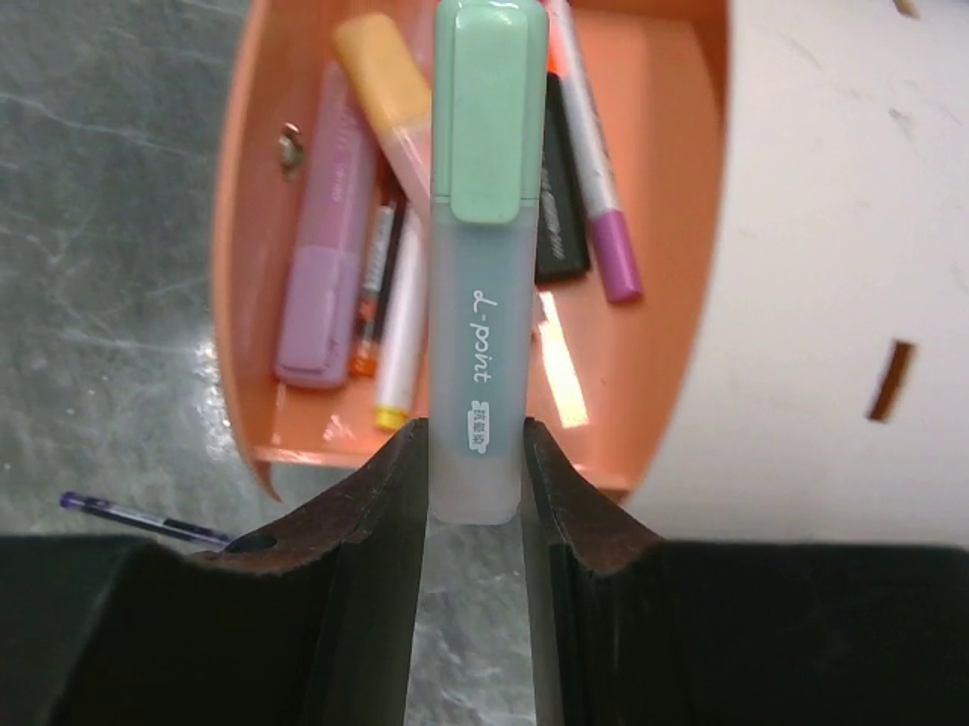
farther object (the purple pen near [341, 165] | the highlighter near [489, 44]): the purple pen
object width the purple pen near [341, 165]: 2 centimetres
